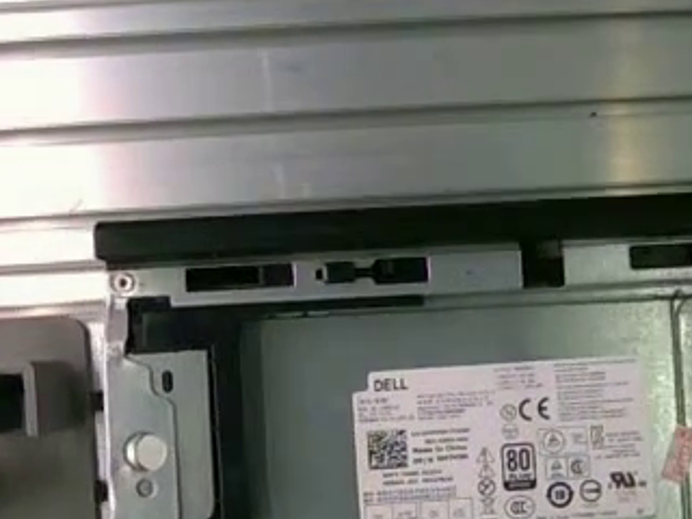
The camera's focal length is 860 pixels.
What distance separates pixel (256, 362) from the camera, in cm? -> Close to 21.8 cm.
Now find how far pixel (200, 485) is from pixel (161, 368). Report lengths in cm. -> roughly 3.0 cm
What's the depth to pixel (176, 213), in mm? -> 381 mm from the camera.
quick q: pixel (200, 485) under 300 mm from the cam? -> Yes.
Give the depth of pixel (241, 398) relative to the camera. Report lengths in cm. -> I'd estimate 20.7 cm.
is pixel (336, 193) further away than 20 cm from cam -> Yes.
